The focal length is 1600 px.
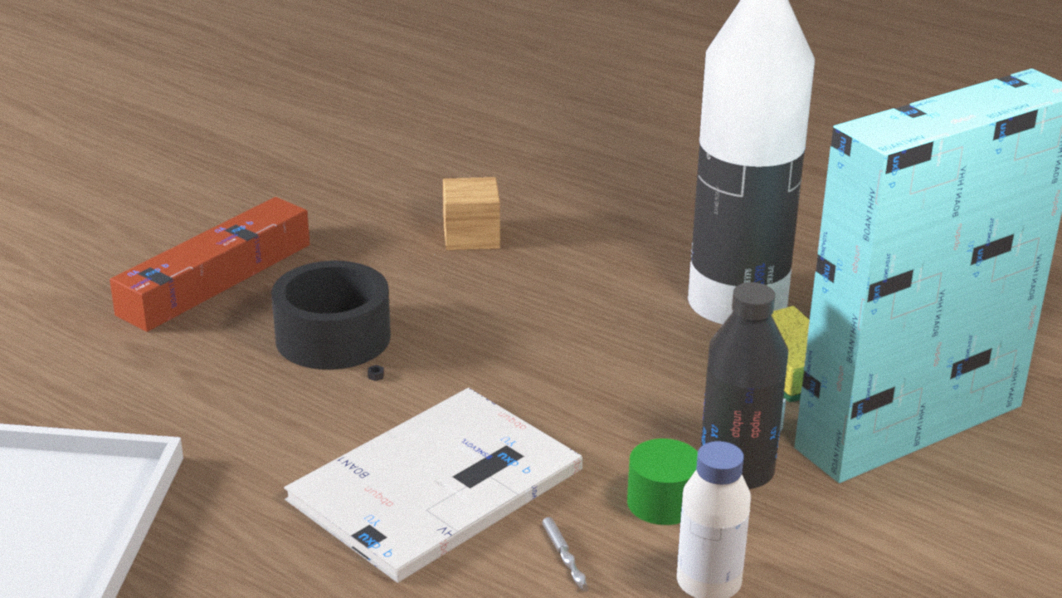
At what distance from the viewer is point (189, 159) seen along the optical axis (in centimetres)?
165.4

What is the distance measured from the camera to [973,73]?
186.6 centimetres

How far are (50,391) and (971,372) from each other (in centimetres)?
73.0

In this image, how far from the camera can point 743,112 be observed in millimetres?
1288

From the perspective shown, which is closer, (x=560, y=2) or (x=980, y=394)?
(x=980, y=394)

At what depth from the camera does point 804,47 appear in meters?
1.29

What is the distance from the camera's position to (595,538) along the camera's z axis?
114.7cm

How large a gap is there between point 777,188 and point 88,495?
59.7cm

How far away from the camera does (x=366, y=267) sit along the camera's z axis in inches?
54.10

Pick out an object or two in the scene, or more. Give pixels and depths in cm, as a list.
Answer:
- box (209, 263): 140.4 cm
- cube (471, 213): 147.9 cm

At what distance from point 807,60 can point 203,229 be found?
23.58 inches

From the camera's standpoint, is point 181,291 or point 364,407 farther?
point 181,291

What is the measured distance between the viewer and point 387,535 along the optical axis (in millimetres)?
1129

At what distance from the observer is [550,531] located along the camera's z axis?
114.2 cm

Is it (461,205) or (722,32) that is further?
(461,205)

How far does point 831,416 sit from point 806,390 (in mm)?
30

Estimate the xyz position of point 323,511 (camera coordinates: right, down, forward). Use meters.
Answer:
(-0.149, 0.152, 1.151)

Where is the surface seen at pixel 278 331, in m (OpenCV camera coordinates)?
(-0.210, 0.027, 1.335)
